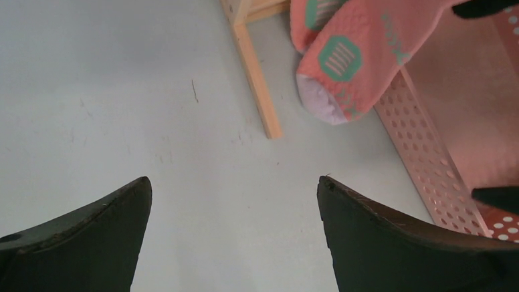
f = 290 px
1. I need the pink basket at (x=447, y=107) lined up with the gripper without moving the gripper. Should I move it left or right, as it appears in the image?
Left.
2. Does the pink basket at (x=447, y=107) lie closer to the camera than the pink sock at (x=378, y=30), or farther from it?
Farther.
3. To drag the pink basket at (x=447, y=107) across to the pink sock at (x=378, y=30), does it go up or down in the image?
Up.
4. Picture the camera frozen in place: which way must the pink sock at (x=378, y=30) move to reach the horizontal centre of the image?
Left.
